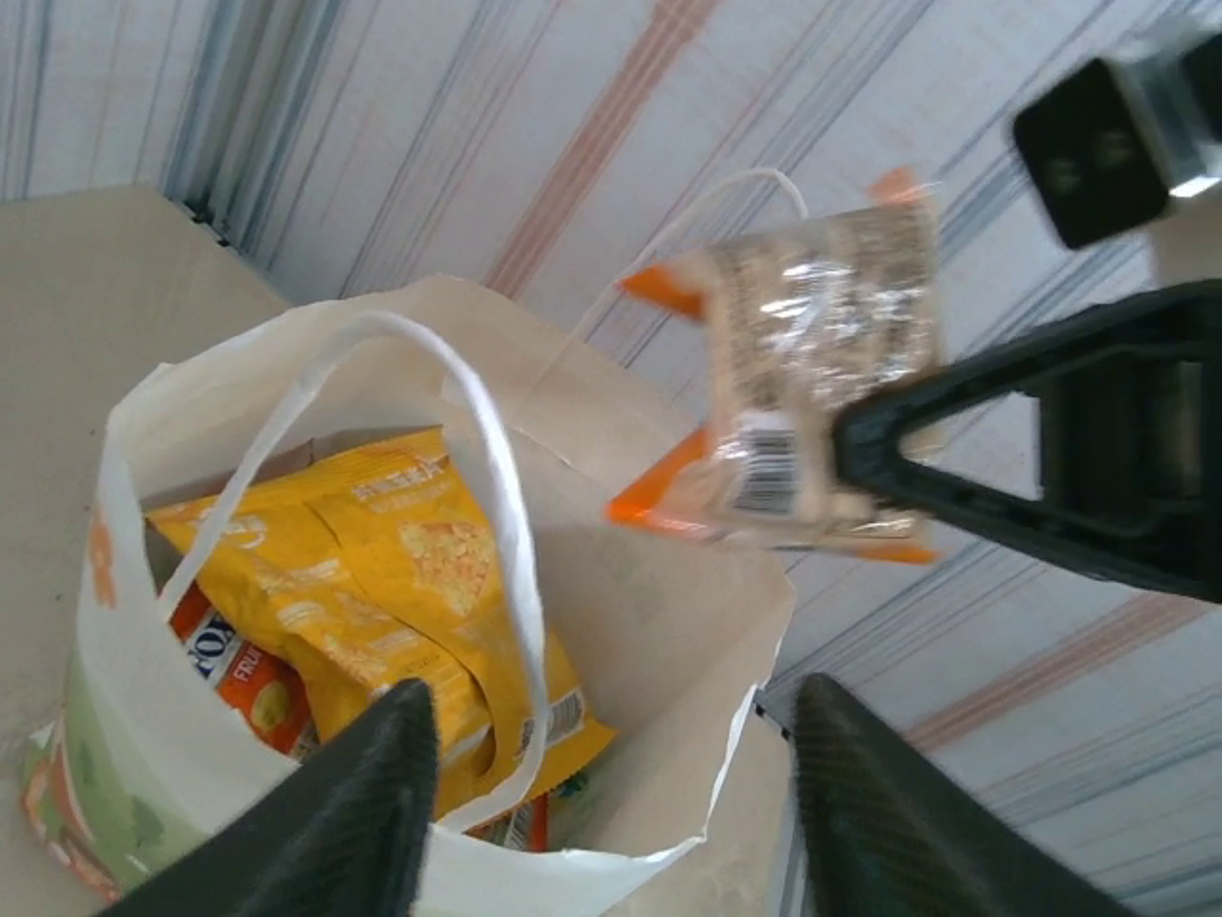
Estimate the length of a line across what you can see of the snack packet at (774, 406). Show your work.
Real size ≈ 6.9 cm
Opposite edges: (771, 544), (779, 229)
Size in pixels = √((779 − 771)² + (544 − 229)²) = 315 px
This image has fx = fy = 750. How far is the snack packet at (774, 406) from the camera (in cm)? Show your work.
Depth = focal length × real size ÷ size in pixels = 750 × 6.9 ÷ 315 = 16.4 cm
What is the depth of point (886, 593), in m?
0.599
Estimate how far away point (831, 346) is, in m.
0.162
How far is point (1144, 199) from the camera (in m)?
0.172
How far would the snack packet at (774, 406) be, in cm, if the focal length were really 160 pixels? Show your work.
Depth = focal length × real size ÷ size in pixels = 160 × 6.9 ÷ 315 = 3.5 cm
